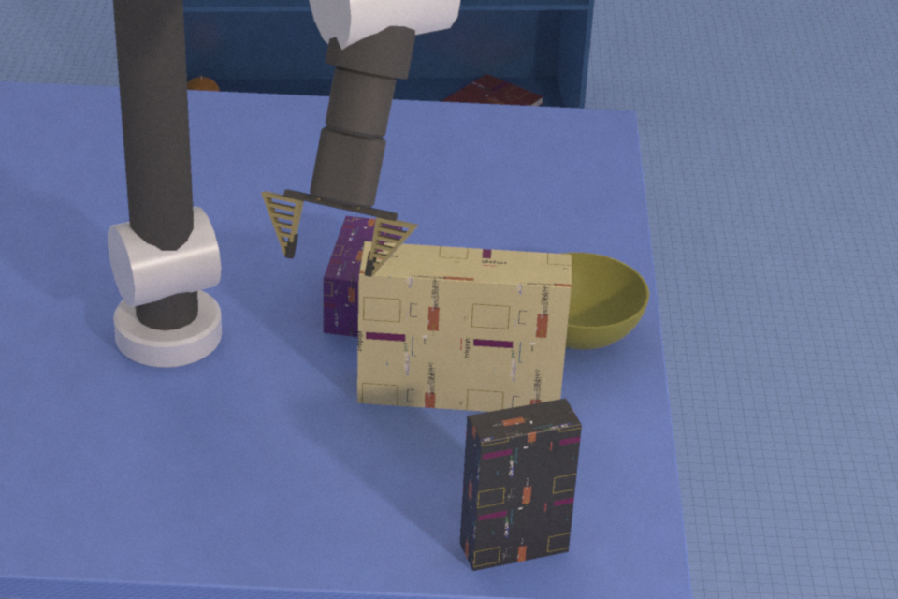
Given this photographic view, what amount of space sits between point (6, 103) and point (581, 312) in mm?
859

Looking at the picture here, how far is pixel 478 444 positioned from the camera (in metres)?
1.70

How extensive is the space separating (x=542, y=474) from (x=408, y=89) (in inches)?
86.11

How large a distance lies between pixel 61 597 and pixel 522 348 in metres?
0.53

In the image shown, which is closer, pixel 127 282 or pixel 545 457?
pixel 545 457

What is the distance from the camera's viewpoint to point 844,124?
12.507 feet

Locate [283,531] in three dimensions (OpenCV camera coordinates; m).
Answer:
(-0.161, 0.226, 1.821)

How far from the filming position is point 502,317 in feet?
6.27

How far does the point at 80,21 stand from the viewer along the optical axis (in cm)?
404.1

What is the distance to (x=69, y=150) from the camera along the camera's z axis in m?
2.38

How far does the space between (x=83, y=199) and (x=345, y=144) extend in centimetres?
86.0

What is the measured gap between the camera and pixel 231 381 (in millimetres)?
2008

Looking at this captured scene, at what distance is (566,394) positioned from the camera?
6.604 ft

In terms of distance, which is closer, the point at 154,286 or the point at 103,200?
the point at 154,286

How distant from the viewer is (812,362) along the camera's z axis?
3.15 metres

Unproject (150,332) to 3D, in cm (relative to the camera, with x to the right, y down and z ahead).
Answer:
(-32.3, 3.6, 201.5)

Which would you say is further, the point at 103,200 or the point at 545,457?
the point at 103,200
